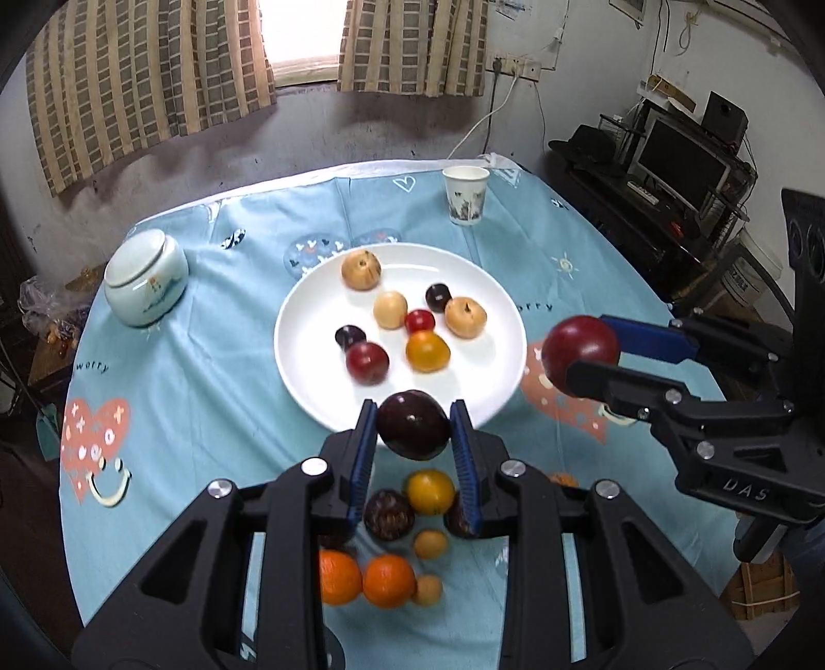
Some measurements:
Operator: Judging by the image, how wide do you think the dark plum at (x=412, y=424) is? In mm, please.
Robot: It measures about 25 millimeters.
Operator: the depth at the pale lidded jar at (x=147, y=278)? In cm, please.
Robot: Maybe 28.1 centimeters.
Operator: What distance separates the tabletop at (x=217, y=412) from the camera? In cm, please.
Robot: It's about 26.1 centimeters away.
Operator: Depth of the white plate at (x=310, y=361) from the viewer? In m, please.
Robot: 0.299 meters, roughly.
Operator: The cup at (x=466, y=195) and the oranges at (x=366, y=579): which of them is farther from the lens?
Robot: The cup is deeper.
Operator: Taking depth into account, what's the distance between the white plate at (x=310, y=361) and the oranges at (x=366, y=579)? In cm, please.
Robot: Around 20.6 centimeters.
